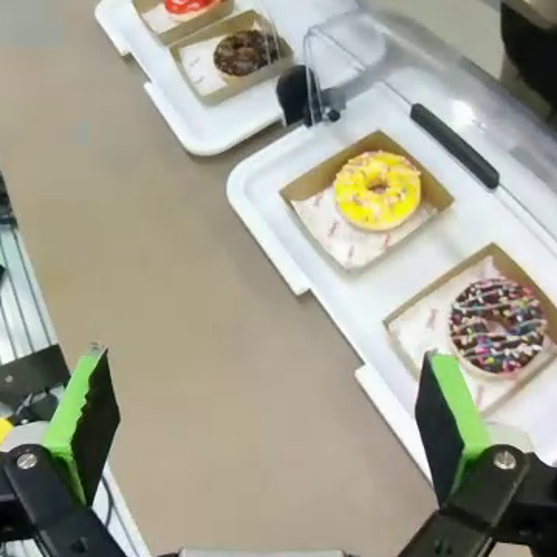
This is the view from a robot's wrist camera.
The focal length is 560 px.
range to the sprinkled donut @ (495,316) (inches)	18.5
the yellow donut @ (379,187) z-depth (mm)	596
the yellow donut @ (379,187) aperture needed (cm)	9.1
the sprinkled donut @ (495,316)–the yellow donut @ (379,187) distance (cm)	19.3
